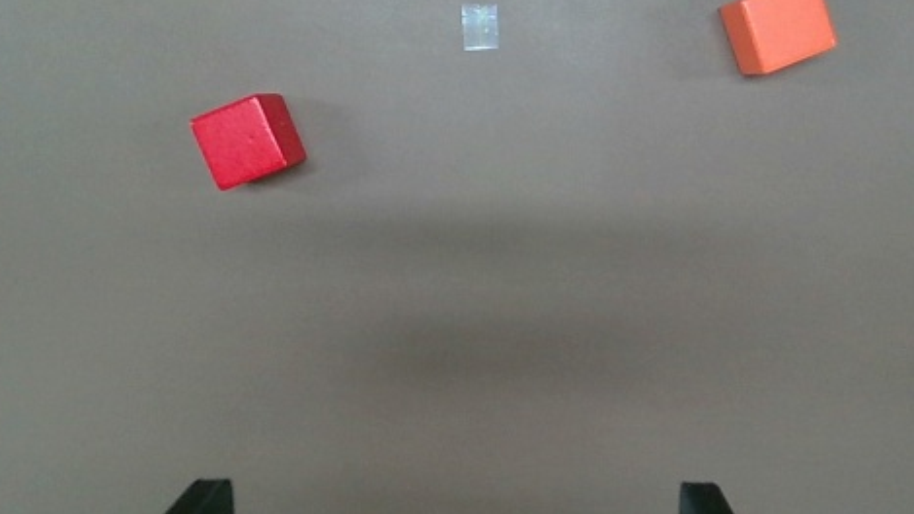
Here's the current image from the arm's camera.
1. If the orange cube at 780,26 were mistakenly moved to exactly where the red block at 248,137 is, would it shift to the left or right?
left
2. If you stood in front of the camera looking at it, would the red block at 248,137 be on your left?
no
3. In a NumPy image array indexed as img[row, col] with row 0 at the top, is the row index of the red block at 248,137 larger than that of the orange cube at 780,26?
yes
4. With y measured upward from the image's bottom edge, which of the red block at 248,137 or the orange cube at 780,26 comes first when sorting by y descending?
the orange cube
